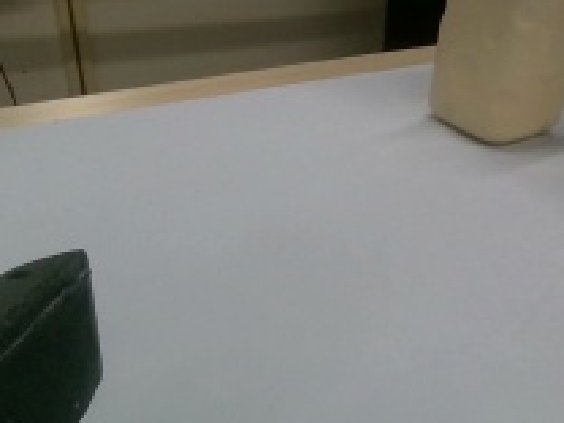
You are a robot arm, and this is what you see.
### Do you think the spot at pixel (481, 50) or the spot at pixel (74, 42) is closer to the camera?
spot at pixel (481, 50)

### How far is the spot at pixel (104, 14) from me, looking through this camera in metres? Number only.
1.50

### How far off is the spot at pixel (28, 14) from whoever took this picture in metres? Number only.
1.39

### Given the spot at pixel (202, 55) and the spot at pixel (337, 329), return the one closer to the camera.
spot at pixel (337, 329)

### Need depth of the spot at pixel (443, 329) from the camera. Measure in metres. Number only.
0.26

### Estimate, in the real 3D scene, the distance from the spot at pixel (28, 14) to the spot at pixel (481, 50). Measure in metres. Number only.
1.27

